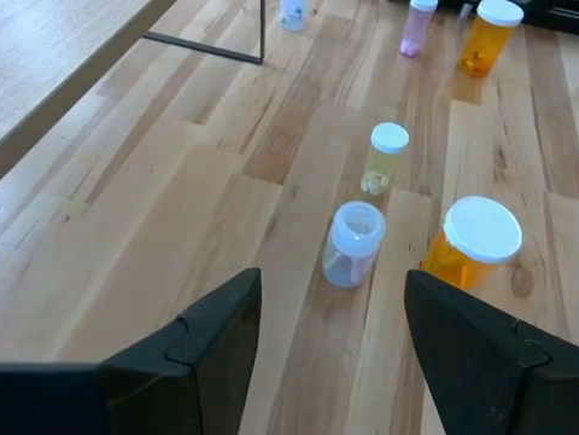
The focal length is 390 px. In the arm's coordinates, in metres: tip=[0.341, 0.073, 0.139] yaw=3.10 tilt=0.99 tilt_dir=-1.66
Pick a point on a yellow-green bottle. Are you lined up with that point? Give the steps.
Yellow-green bottle: pixel (386, 155)
Going straight down, the gripper lands at: (304, 407)
Error right in the picture ~ 0.056 m
Error up in the picture ~ 0.160 m
Picture right, in the arm's axes = (cos(yaw), sin(yaw)) = (cos(3.10), sin(3.10)) = (-0.999, 0.042)
Picture up, in the arm's axes = (-sin(yaw), cos(yaw)) = (-0.042, -0.999)
Move = error right * picture right + error up * picture up = 0.056 * (-0.999, 0.042) + 0.160 * (-0.042, -0.999) = (-0.063, -0.157) m
Target = tip + move = (0.341, 0.073) + (-0.063, -0.157) = (0.278, -0.084) m
Length of the move = sqrt((-0.063)**2 + (-0.157)**2) = 0.169 m
Lined up (within 0.02 m)? 0.169 >= 0.02, so no
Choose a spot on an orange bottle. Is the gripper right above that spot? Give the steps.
Orange bottle: pixel (474, 243)
Going straight down, the gripper lands at: (304, 407)
Error right in the picture ~ 0.095 m
Error up in the picture ~ 0.076 m
Picture right, in the arm's axes = (cos(yaw), sin(yaw)) = (cos(3.10), sin(3.10)) = (-0.999, 0.042)
Picture up, in the arm's axes = (-sin(yaw), cos(yaw)) = (-0.042, -0.999)
Move = error right * picture right + error up * picture up = 0.095 * (-0.999, 0.042) + 0.076 * (-0.042, -0.999) = (-0.098, -0.072) m
Target = tip + move = (0.341, 0.073) + (-0.098, -0.072) = (0.243, 0.001) m
Length of the move = sqrt((-0.098)**2 + (-0.072)**2) = 0.122 m
Lined up (within 0.02 m)? 0.122 >= 0.02, so no
